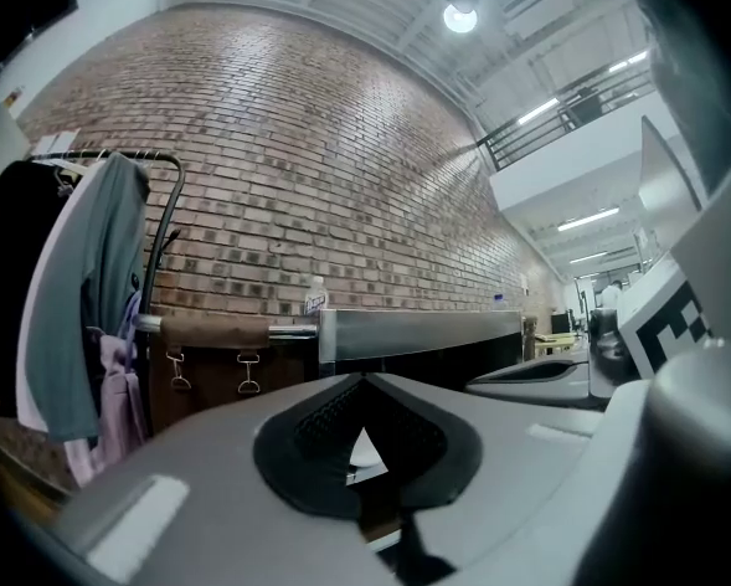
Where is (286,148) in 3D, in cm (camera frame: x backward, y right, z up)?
(-74.3, -39.7, 71.8)

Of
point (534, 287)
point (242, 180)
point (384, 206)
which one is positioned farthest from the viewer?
point (534, 287)

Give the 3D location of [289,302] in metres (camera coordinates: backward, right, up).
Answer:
(-0.684, -0.288, -0.037)

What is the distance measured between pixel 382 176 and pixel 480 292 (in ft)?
3.981

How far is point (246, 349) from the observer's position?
0.733 ft

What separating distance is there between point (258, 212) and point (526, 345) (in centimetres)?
121.9

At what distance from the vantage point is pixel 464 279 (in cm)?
133.9

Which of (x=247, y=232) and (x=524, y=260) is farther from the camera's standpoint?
(x=524, y=260)

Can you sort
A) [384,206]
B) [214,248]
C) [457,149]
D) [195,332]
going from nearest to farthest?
[195,332], [214,248], [384,206], [457,149]

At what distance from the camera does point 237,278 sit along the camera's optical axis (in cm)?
59.6

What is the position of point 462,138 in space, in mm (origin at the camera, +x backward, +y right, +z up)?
(-2090, 1448, 2279)

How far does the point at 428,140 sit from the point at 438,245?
121.9 cm

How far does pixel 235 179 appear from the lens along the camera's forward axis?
613 mm

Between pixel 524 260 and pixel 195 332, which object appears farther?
pixel 524 260

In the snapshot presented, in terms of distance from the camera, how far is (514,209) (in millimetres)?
2035

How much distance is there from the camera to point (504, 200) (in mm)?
2056

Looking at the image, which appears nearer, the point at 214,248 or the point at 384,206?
the point at 214,248

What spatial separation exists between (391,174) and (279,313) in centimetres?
108.2

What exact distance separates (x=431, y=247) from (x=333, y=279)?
0.729 metres

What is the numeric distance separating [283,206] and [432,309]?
3.153 feet

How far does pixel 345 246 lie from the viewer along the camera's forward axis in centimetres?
84.5

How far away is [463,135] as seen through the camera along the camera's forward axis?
2.163 meters

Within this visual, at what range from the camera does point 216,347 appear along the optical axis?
20.3 centimetres
